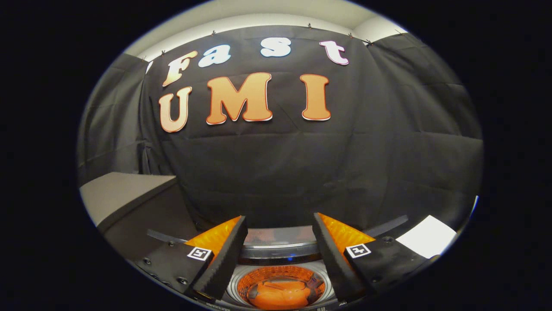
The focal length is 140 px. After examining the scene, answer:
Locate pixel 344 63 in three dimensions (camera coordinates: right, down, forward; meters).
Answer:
(0.445, -0.763, 0.656)

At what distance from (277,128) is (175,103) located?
0.753 metres

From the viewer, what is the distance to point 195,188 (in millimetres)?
851

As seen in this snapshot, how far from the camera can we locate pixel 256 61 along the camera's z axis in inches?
25.77

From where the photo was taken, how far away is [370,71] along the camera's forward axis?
653mm

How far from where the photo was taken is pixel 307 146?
2.532 feet

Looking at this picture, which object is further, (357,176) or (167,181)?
(357,176)

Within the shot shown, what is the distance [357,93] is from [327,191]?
762 mm

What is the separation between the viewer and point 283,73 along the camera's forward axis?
0.674m

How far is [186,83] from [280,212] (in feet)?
4.018

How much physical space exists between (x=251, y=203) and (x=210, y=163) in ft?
1.274

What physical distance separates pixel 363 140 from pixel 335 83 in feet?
1.448

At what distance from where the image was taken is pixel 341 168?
818mm

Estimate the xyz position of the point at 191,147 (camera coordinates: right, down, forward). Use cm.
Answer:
(-55.8, -9.8, 77.2)

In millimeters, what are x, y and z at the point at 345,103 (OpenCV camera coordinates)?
(393, -397, 715)

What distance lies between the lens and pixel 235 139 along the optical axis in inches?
29.94

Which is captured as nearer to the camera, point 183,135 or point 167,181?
point 167,181

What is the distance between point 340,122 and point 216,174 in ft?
2.726

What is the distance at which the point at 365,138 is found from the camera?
29.90 inches

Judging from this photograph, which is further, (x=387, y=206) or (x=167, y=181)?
(x=387, y=206)

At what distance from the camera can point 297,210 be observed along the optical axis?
2.872 feet
